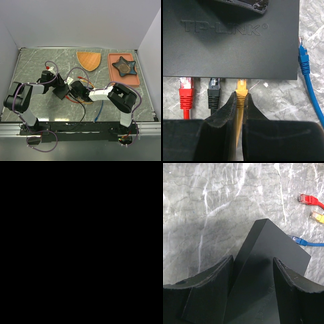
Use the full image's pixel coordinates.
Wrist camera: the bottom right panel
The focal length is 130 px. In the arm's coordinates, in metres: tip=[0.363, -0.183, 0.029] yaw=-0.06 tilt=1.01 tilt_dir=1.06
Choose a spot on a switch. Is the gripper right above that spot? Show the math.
Switch: at (268, 250)
Where the gripper would land: (252, 260)
Offset right in the image ≈ 0.017 m
Offset up in the image ≈ 0.011 m
Image right, in the arm's axes = (cos(yaw), sin(yaw)) = (cos(-0.06), sin(-0.06)) = (0.998, -0.060)
Image up, in the arm's axes = (-sin(yaw), cos(yaw)) = (0.060, 0.998)
Move = offset right * image right + offset up * image up = 0.017 * (0.998, -0.060) + 0.011 * (0.060, 0.998) = (0.018, 0.010) m
Goal = tip + move = (0.363, -0.183) + (0.018, 0.010) = (0.381, -0.173) m
Length of the move = sqrt(0.018^2 + 0.010^2) = 0.021 m
Lined up (within 0.02 m)? 0.021 >= 0.02, so no
